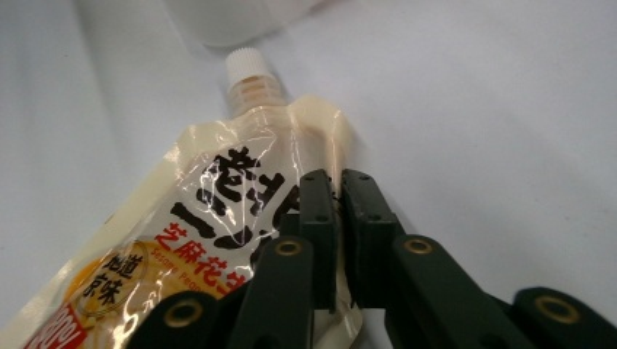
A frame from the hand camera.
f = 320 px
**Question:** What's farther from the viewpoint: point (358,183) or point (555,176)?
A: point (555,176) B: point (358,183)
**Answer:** A: point (555,176)

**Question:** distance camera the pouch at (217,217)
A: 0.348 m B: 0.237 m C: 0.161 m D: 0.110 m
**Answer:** D: 0.110 m

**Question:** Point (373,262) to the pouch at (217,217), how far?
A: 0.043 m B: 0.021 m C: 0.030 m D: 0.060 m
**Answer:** D: 0.060 m

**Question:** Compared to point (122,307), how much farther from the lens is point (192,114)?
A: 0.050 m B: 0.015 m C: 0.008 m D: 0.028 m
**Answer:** A: 0.050 m

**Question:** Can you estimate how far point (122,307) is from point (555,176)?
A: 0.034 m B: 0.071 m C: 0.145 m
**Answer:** C: 0.145 m

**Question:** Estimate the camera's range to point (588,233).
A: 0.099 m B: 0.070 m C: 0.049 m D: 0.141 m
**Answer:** A: 0.099 m

